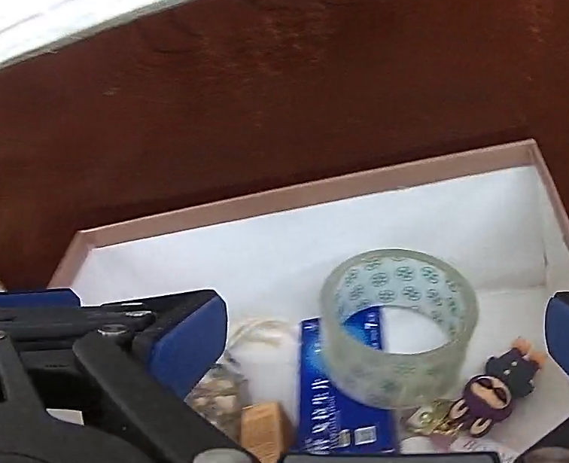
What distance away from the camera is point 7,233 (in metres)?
0.411

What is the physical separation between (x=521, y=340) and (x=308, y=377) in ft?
0.438

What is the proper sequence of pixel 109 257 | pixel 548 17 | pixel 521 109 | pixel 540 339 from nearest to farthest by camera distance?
pixel 548 17 → pixel 521 109 → pixel 540 339 → pixel 109 257

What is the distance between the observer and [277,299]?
386 millimetres

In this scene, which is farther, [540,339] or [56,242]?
[56,242]

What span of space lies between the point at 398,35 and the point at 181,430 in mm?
243

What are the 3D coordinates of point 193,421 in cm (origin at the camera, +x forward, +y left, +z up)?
(7.2, 1.3, -2.5)

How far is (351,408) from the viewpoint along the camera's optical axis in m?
0.317

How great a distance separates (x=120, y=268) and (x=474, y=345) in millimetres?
244

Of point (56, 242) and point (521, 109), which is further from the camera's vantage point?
point (56, 242)

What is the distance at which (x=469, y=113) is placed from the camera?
28.5 cm

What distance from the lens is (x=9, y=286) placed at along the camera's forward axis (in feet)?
1.489

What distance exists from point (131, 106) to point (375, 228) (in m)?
0.164

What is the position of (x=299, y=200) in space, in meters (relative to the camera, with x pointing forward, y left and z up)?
(0.330, -0.009, 0.018)

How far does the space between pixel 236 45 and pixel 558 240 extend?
0.193 meters

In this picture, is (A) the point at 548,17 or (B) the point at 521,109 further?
(B) the point at 521,109

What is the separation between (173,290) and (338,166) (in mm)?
154

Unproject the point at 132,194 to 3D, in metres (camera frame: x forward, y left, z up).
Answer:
(0.361, 0.100, 0.022)

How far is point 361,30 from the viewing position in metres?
0.268

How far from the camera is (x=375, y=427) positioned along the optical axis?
30.3 cm

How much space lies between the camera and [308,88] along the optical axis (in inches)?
11.57

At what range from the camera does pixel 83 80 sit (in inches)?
12.37

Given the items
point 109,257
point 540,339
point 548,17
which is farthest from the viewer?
point 109,257
